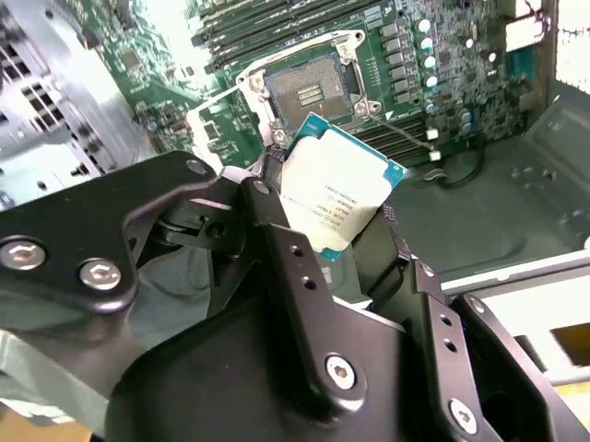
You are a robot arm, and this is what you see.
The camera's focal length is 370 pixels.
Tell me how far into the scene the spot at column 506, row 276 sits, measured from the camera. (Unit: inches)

7.0 inches

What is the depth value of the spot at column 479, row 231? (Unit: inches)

9.5 inches

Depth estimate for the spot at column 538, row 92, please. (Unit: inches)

10.4 inches

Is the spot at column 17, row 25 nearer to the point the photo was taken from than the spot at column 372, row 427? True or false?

False

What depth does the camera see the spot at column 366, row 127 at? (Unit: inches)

12.0 inches

